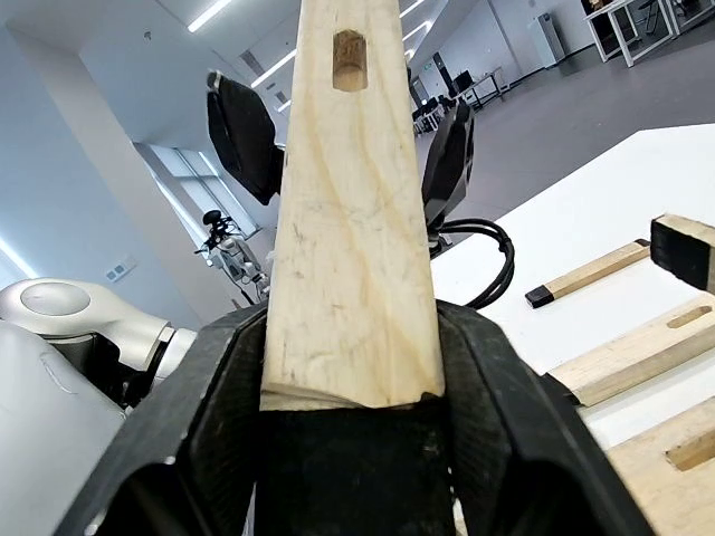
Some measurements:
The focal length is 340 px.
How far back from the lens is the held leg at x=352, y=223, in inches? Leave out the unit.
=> 3.3
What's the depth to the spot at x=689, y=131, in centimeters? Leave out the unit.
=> 52.5
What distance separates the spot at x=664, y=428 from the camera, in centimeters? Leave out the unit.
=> 21.0
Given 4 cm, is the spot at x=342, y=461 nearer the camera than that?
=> No
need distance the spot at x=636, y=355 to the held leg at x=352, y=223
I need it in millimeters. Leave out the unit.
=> 294
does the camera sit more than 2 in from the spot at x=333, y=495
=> Yes
